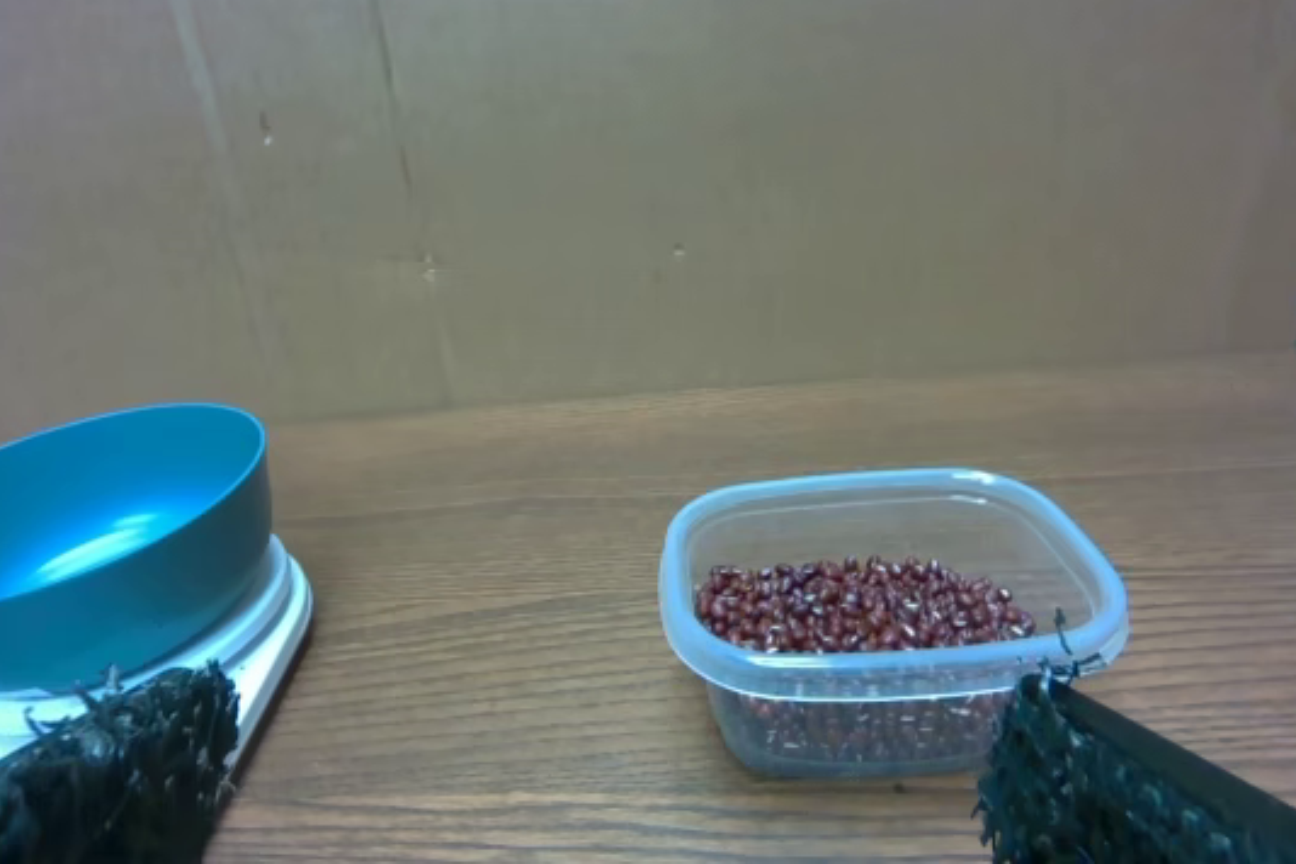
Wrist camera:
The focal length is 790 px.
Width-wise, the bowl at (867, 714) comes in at 15.1 centimeters.
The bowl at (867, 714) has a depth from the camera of 26.3 centimeters.
